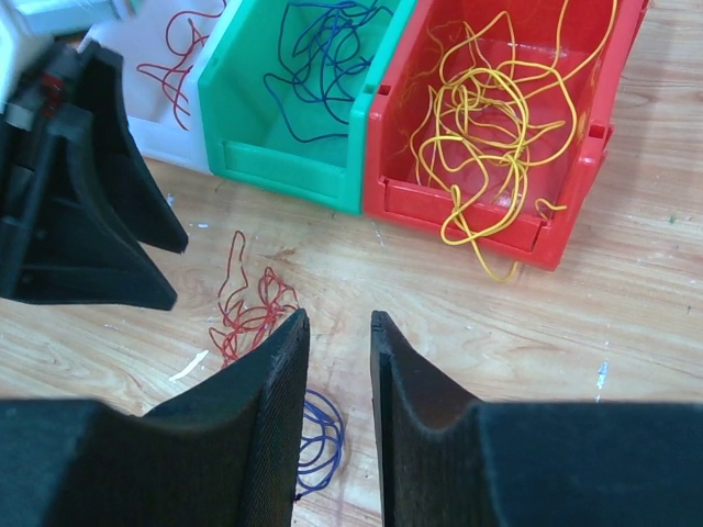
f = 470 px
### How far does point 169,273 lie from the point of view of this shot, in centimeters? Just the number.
36.0

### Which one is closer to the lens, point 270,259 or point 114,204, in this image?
point 114,204

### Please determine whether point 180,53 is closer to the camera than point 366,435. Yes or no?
No.

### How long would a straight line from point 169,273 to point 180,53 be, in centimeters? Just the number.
20.5

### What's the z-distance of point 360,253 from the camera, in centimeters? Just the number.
32.3

